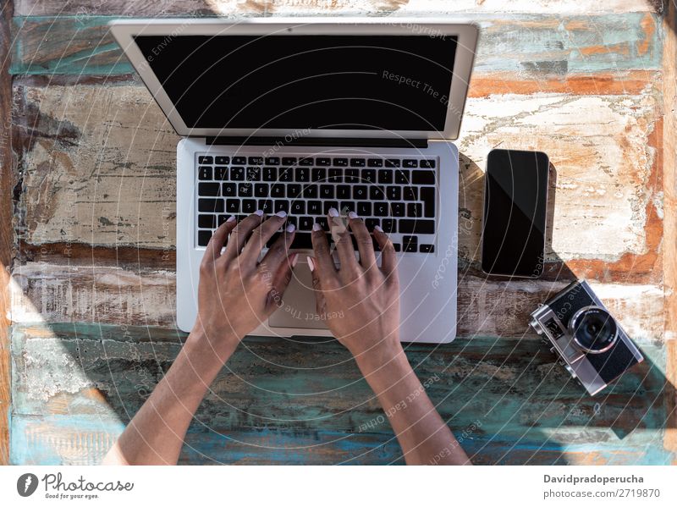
Straight-line distance, the vintage camera at 586,336 to the laptop keyboard at 321,191 (cm)? Roughly is fine.
Answer: 33cm
Depth estimate for the laptop at 316,142, please. Give it in cm. Roughly is fine.
Answer: 71cm
Could you tell me how far apart the laptop at 316,142 and the black smartphone at 515,212 really are (cm)? Roughly is fine.
Answer: 24cm
The surface at 189,291 is how far from the camera lens at 593,329 (cm)? Roughly is fine.
Answer: 46cm
From where this photo was taken, how far away is the surface at 189,291 (cm)? Roughly is fine.
Answer: 74cm
Where along the depth axis is the camera lens at 593,329, counting from the camera (cm)? Roughly is fine.
Answer: 71cm
